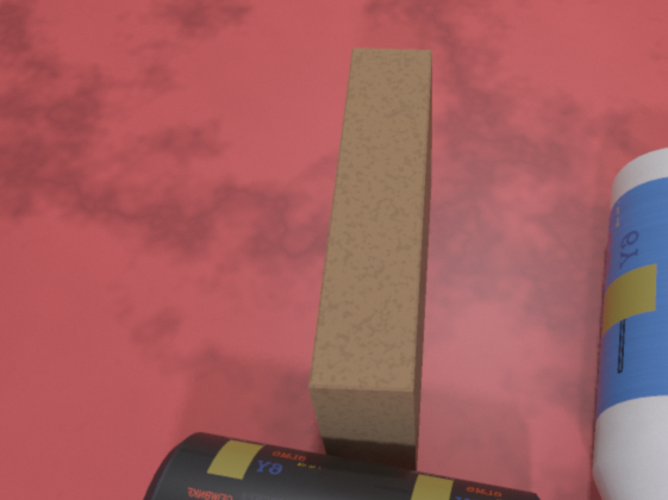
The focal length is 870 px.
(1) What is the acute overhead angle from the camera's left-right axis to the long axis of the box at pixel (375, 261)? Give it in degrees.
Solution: 84 degrees
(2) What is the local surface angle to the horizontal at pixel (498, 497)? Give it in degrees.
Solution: 47 degrees
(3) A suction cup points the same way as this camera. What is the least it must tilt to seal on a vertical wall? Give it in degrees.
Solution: 56 degrees
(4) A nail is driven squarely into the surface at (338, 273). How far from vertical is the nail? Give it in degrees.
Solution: 0 degrees
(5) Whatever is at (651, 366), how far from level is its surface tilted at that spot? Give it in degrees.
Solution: 33 degrees
